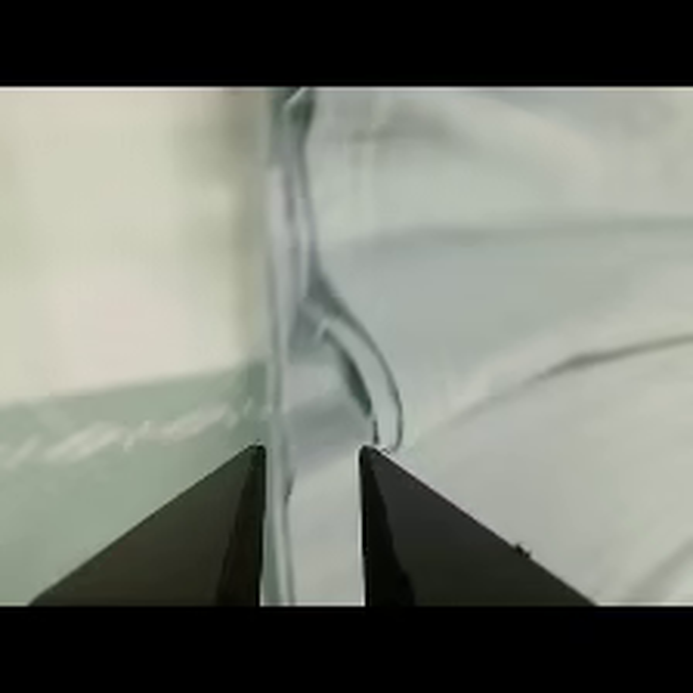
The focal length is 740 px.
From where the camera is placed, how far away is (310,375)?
258 mm

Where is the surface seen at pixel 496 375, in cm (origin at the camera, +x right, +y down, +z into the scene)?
(6.9, 0.7, 29.6)

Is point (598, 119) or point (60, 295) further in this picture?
point (598, 119)

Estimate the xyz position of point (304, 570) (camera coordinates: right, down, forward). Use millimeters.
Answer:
(-7, 85, 297)

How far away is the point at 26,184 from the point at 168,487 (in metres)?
0.110

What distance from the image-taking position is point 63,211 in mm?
200

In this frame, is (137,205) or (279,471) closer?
(137,205)

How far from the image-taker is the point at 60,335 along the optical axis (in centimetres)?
21.4

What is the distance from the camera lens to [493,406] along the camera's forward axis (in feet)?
0.992

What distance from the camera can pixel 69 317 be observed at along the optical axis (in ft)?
0.697

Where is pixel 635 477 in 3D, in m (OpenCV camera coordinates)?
(0.156, 0.059, 0.369)

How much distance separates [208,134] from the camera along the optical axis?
8.14 inches

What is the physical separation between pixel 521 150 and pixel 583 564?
0.228 meters

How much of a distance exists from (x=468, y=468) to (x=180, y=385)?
0.443 feet

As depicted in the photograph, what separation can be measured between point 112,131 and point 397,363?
0.419ft

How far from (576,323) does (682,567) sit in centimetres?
20.7

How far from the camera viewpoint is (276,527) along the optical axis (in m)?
0.281

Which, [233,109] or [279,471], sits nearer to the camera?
[233,109]

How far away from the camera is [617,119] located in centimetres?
26.6

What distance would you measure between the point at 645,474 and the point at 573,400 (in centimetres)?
8.0

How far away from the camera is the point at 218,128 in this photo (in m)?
0.207
